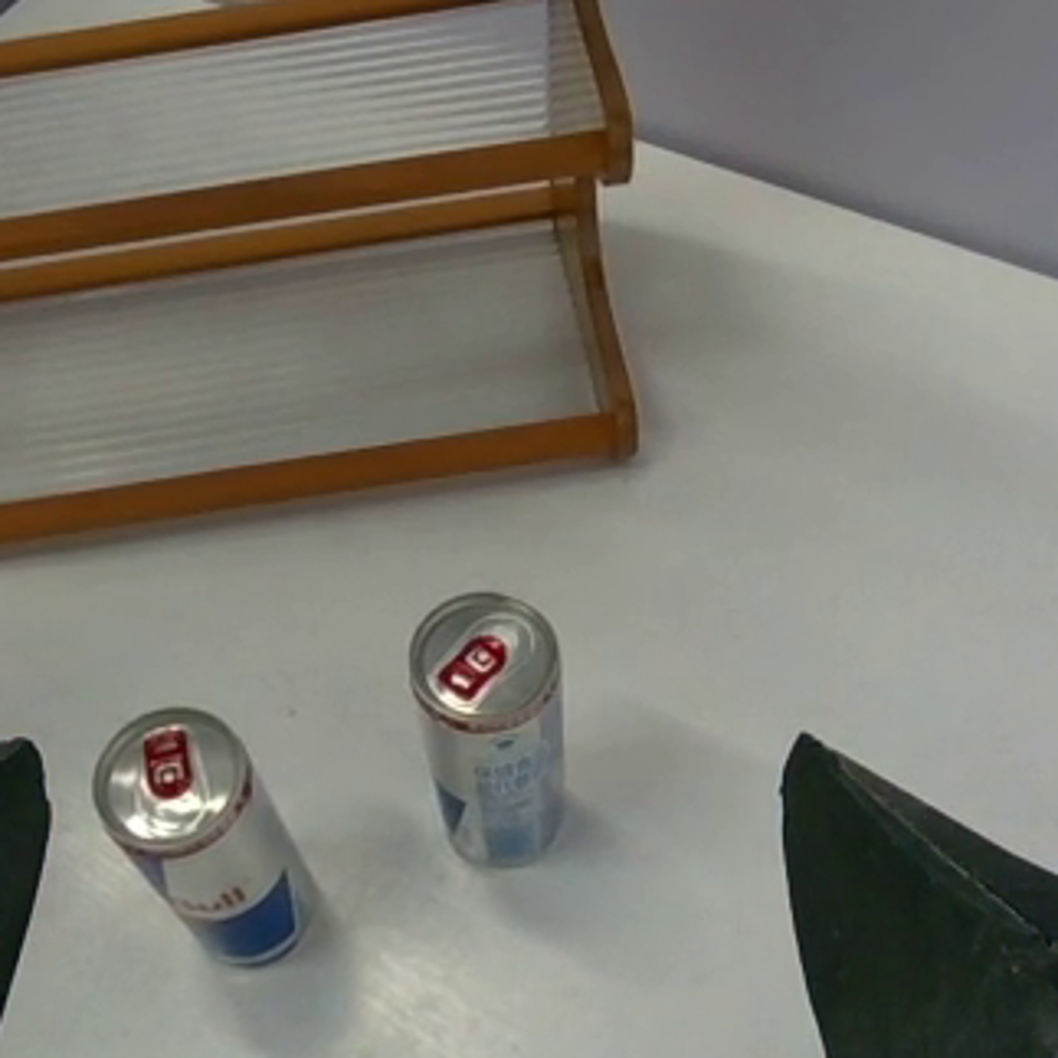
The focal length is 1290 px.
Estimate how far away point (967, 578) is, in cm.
59.2
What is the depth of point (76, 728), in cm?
58.7
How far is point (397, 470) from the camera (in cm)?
62.3
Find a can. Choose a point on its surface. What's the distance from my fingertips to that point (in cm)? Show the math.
Where the fingertips would meet: at (405, 775), depth ≈ 14.9 cm
Can: at (181, 800), depth ≈ 41.9 cm
Forward = object depth − fingertip depth = 41.9 − 14.9 = 27.0 cm
Right of the fingertips ≈ -8.3 cm
Down from the fingertips ≈ 4.2 cm
Distance = √(forward² + right² + down²) = √(27.0² + (-8.3)² + 4.2²) = 28.6 cm
